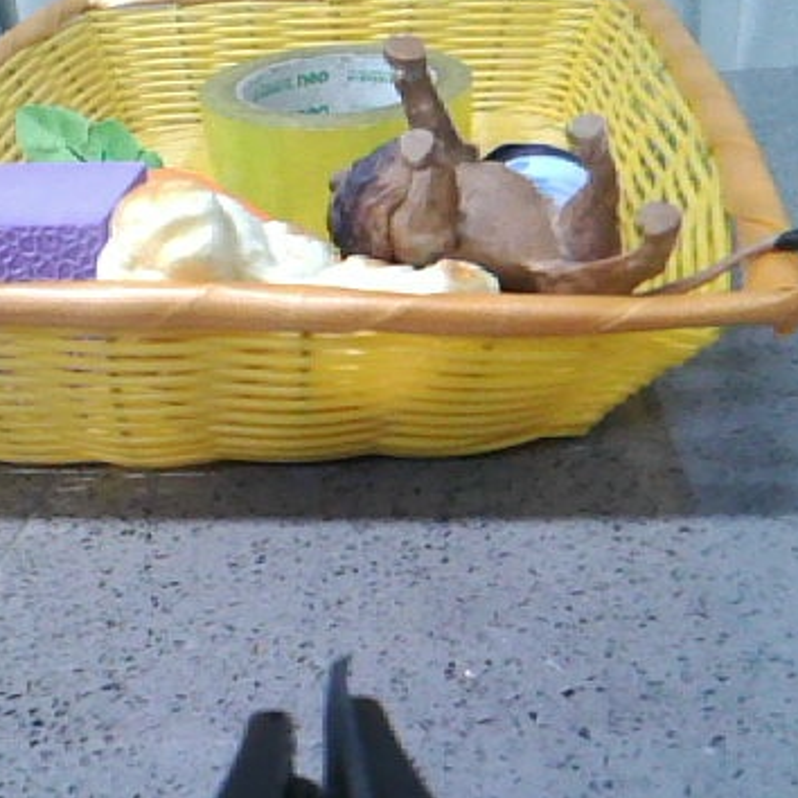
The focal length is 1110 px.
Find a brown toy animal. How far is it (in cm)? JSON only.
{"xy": [483, 199], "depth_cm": 28.0}
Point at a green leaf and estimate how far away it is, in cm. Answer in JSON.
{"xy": [71, 131], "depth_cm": 40.4}
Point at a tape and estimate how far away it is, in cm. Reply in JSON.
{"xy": [312, 122], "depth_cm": 41.9}
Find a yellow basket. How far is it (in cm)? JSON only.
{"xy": [260, 391], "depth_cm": 26.2}
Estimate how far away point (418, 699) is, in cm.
22.5
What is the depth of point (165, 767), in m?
0.214
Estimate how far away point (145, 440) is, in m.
0.286
